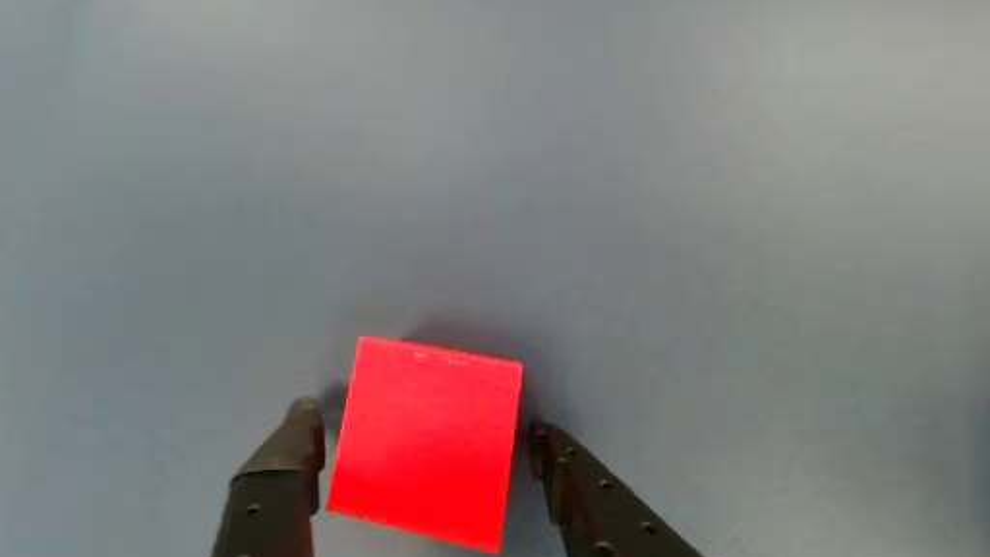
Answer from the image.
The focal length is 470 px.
would the small red cube be more than 20mm across
Return a boolean.
=> true
